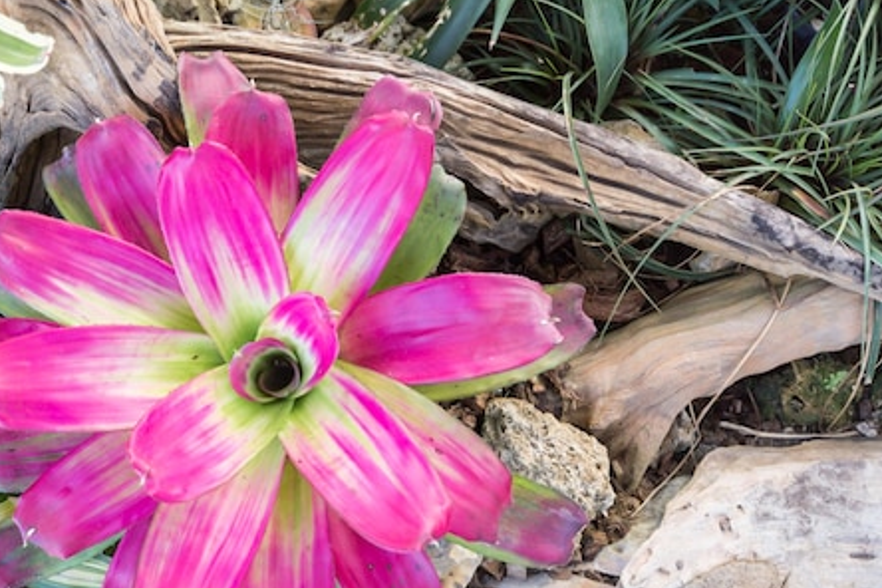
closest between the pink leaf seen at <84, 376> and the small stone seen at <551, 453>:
The pink leaf.
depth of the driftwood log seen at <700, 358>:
97.8 centimetres.
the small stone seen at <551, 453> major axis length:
10.2 centimetres.
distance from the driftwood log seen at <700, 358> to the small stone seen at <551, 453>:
13.9 centimetres.
